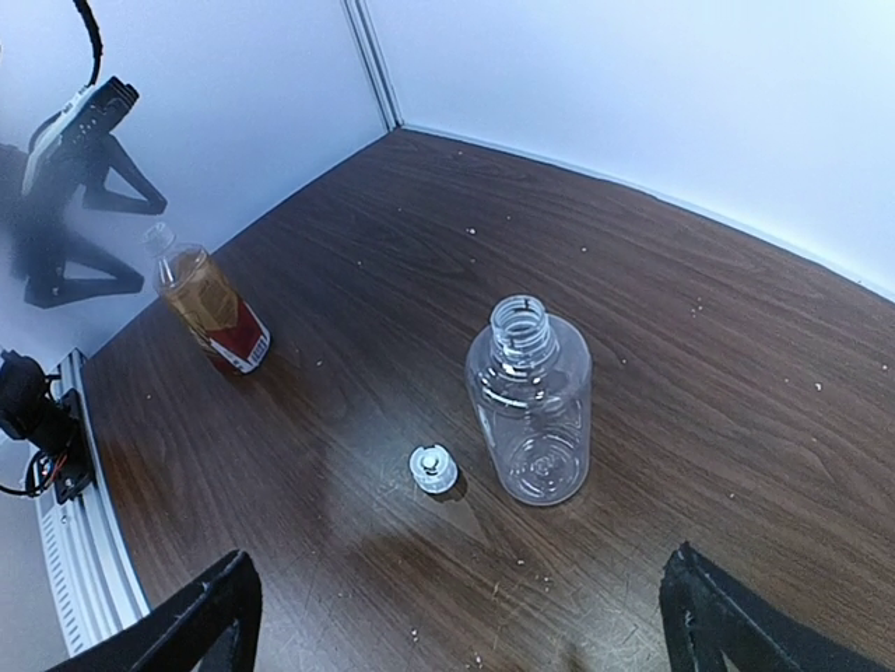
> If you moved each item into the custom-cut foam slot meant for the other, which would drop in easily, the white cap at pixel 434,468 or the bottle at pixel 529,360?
the white cap
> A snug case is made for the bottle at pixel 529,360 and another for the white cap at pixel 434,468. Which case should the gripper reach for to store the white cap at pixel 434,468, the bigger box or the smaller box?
the smaller box
